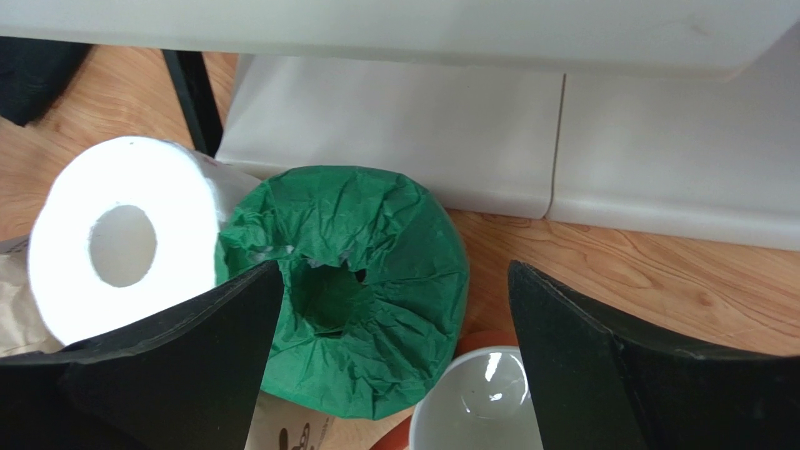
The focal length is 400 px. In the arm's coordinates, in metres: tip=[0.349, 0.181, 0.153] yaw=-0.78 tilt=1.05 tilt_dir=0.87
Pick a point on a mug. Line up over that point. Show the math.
Mug: pixel (484, 394)
Going straight down, the gripper lands at: (399, 271)
Error right in the picture: about 0.038 m
Error up in the picture: about -0.077 m
Picture right, in the arm's axes = (cos(yaw), sin(yaw)) = (cos(-0.78), sin(-0.78)) = (0.711, -0.703)
Picture up, in the arm's axes = (-sin(yaw), cos(yaw)) = (0.703, 0.711)
Move = error right * picture right + error up * picture up = 0.038 * (0.711, -0.703) + (-0.077) * (0.703, 0.711) = (-0.027, -0.081) m
Goal = tip + move = (0.349, 0.181) + (-0.027, -0.081) = (0.322, 0.100) m
Length of the move = sqrt((-0.027)^2 + (-0.081)^2) = 0.085 m
Already lined up (within 0.02 m)? 0.085 >= 0.02, so no
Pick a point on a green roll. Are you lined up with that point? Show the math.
Green roll: pixel (404, 234)
Going straight down, the gripper lands at: (399, 271)
Error right in the picture: about 0.002 m
Error up in the picture: about 0.015 m
Picture right, in the arm's axes = (cos(yaw), sin(yaw)) = (cos(-0.78), sin(-0.78)) = (0.711, -0.703)
Picture up, in the arm's axes = (-sin(yaw), cos(yaw)) = (0.703, 0.711)
Move = error right * picture right + error up * picture up = 0.002 * (0.711, -0.703) + 0.015 * (0.703, 0.711) = (0.012, 0.009) m
Goal = tip + move = (0.349, 0.181) + (0.012, 0.009) = (0.361, 0.190) m
Length of the move = sqrt(0.012^2 + 0.009^2) = 0.015 m
Lined up (within 0.02 m)? 0.015 < 0.02, so yes
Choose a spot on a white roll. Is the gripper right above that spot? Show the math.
White roll: pixel (169, 178)
Going straight down, the gripper lands at: (399, 271)
Error right in the picture: about -0.111 m
Error up in the picture: about 0.045 m
Picture right, in the arm's axes = (cos(yaw), sin(yaw)) = (cos(-0.78), sin(-0.78)) = (0.711, -0.703)
Picture up, in the arm's axes = (-sin(yaw), cos(yaw)) = (0.703, 0.711)
Move = error right * picture right + error up * picture up = -0.111 * (0.711, -0.703) + 0.045 * (0.703, 0.711) = (-0.047, 0.110) m
Goal = tip + move = (0.349, 0.181) + (-0.047, 0.110) = (0.302, 0.291) m
Length of the move = sqrt((-0.047)^2 + 0.110^2) = 0.120 m
Lined up (within 0.02 m)? 0.120 >= 0.02, so no
